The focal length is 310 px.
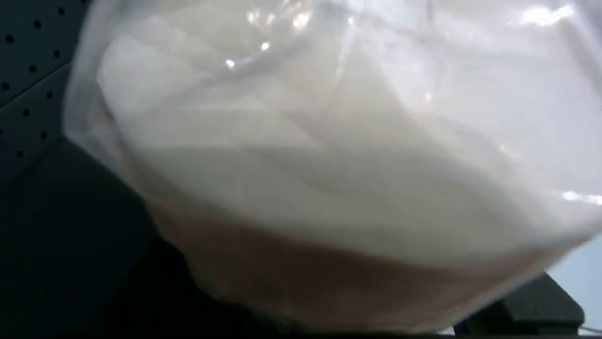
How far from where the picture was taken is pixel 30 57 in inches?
8.80
